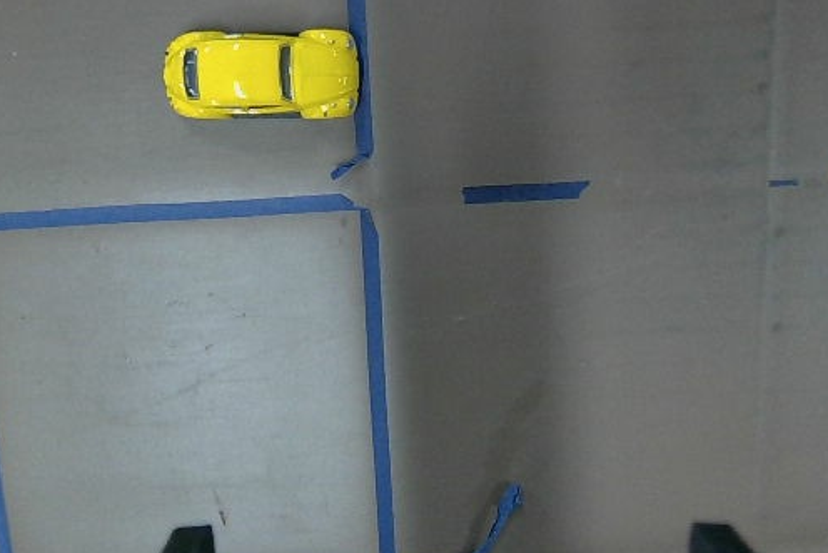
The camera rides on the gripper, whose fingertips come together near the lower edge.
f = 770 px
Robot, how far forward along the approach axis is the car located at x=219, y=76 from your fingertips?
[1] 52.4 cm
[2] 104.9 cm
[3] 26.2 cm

3

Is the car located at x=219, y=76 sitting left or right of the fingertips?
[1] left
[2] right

1

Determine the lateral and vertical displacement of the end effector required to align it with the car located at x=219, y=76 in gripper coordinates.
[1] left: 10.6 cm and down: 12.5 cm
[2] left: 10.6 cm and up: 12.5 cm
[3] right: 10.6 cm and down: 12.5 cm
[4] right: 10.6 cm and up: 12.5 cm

2

